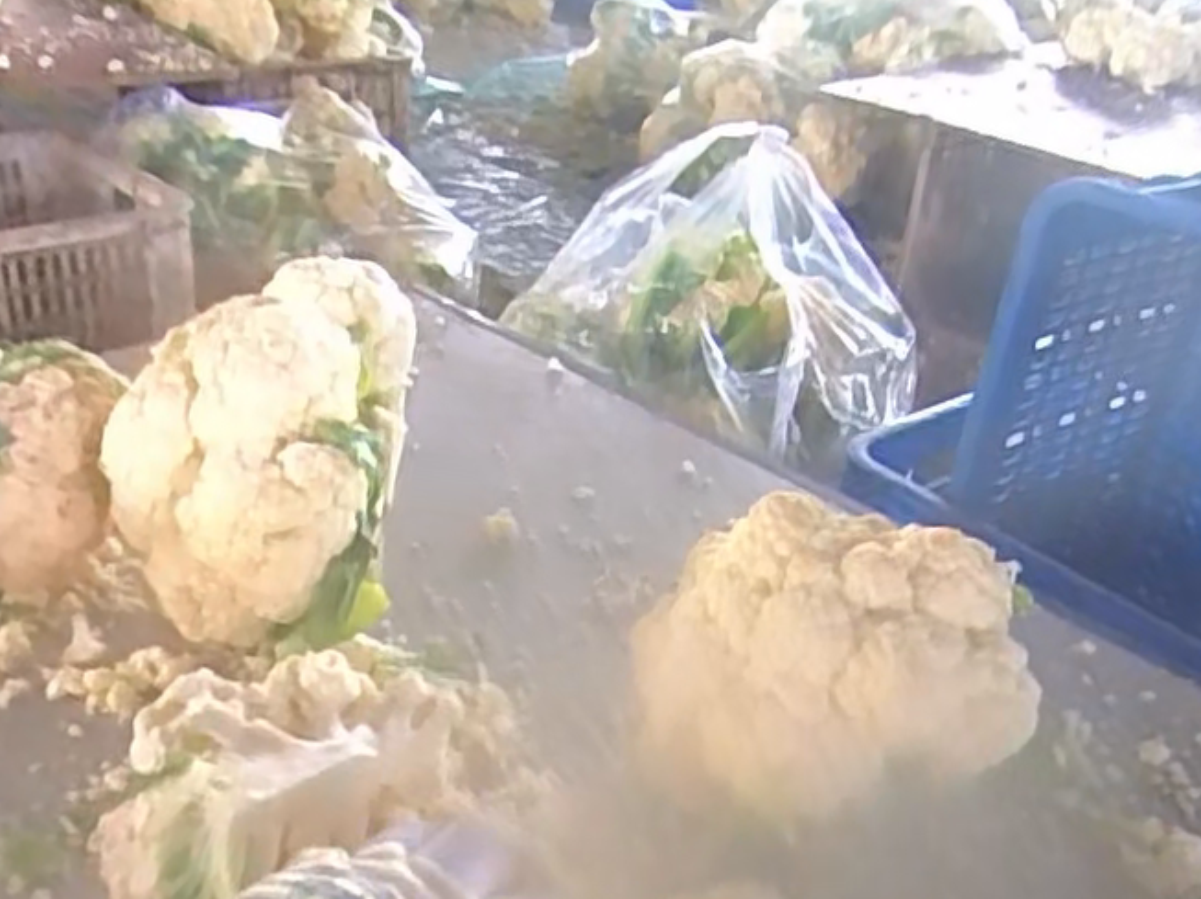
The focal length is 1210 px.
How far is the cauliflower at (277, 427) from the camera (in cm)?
59.3
